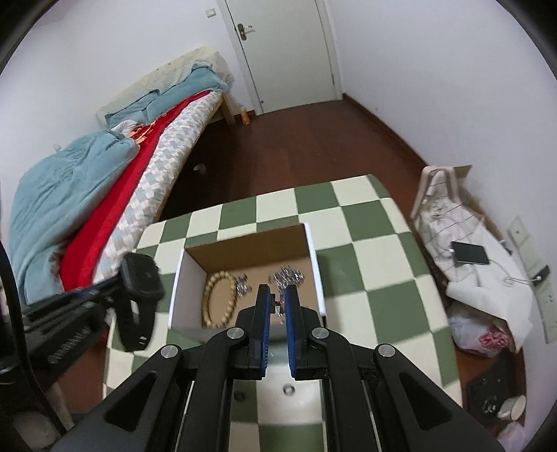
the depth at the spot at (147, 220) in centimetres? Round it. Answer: The camera is 54 centimetres from the spot at (147, 220).
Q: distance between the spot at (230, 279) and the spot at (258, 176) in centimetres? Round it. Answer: 103 centimetres or so.
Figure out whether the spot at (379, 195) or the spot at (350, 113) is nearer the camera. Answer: The spot at (379, 195) is closer.
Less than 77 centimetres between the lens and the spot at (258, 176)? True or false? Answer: False
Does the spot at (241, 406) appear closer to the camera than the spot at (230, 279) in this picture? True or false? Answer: True
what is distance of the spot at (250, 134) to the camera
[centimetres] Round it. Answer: Close to 169 centimetres.
